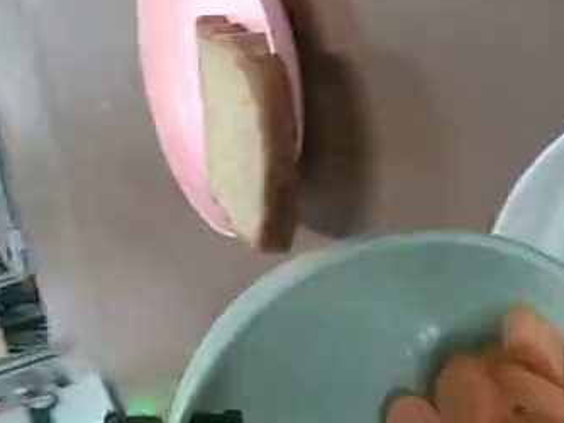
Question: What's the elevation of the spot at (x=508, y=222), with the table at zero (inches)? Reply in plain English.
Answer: It's 0.8 inches up.

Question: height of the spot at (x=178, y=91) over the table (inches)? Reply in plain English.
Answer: It's 0.6 inches up.

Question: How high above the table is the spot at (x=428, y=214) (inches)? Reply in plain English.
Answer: It's 0.0 inches up.

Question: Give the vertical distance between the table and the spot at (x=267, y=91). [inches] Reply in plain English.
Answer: Its height is 1.9 inches.

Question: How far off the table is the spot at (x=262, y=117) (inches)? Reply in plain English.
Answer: It's 2.1 inches up.

